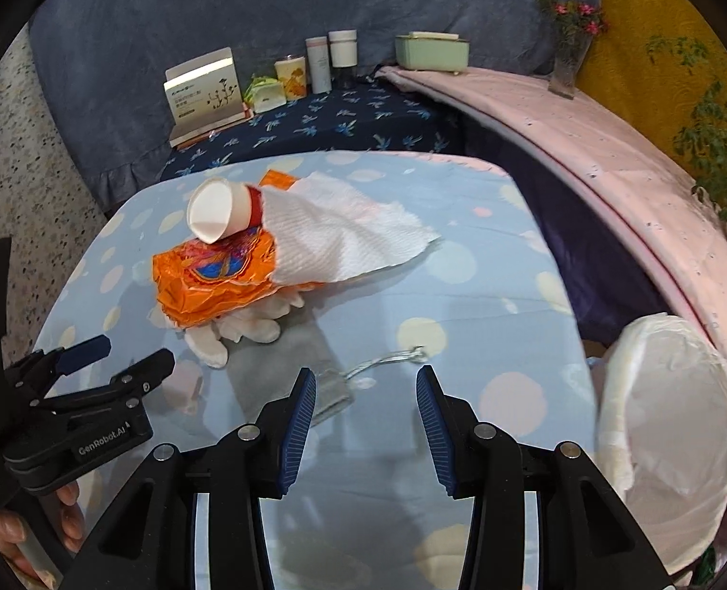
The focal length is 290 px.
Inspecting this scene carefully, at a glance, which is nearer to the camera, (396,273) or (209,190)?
(209,190)

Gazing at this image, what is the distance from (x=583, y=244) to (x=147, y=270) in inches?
27.58

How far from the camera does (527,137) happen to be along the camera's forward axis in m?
0.358

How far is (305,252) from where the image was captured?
18.0cm

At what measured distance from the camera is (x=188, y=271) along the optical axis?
0.622ft

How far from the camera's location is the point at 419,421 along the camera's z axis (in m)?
0.168

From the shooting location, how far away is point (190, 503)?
0.056 metres

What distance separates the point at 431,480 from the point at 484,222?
23.8 cm

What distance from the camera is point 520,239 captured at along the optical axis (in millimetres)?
259

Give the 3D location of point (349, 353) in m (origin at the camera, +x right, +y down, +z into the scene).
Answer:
(-0.009, 0.040, 0.200)

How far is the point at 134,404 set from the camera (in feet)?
0.322

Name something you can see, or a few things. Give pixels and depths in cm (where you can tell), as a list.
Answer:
- quilted white paper towel (346, 236): 21.2 cm
- white plastic bag (670, 441)
- pale pink ledge (556, 121): 42.5 cm

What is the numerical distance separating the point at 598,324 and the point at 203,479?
2.253 ft

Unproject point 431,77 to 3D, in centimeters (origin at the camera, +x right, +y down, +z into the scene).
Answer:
(16.1, -52.9, 56.0)

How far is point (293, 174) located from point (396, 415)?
1.014 feet

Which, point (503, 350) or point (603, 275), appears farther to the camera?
point (603, 275)

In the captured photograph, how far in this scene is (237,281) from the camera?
165 mm

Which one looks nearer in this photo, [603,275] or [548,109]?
[603,275]
